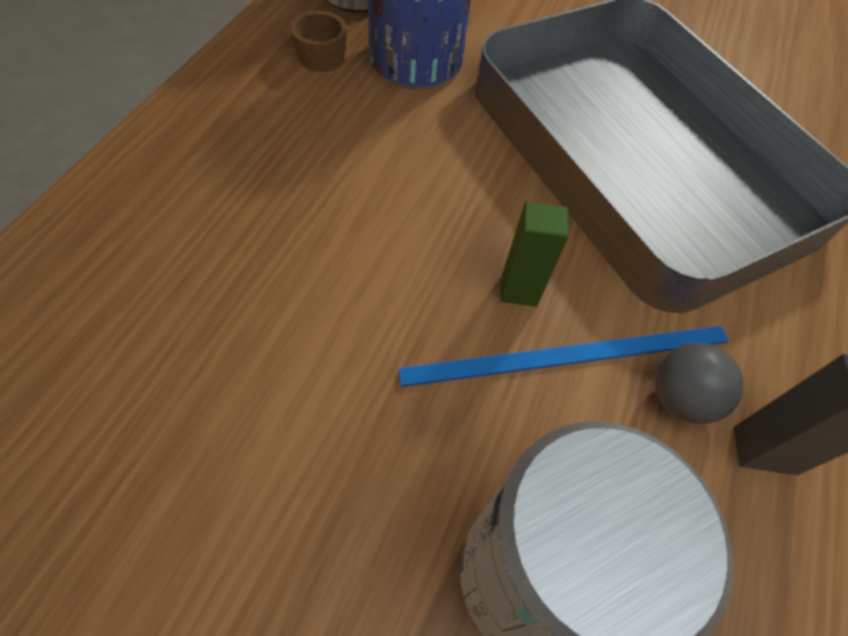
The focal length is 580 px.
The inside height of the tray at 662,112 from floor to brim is 36 millimetres.
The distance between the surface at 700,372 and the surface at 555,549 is 156 millimetres.
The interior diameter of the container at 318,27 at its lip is 34 millimetres.
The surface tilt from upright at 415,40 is 0°.
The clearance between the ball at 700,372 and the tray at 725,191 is 36 millimetres.
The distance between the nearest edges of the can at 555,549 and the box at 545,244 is 113 millimetres.
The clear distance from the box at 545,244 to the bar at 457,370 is 29 millimetres.
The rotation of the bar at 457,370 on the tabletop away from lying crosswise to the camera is 10°.
